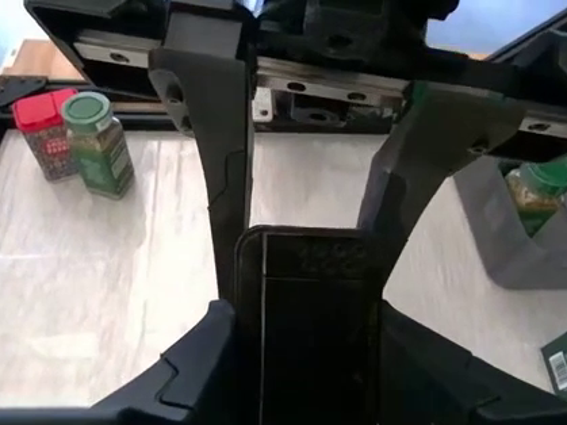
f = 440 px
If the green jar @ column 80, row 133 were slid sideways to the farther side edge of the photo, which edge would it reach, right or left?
right
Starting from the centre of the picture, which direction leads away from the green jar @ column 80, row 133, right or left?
right
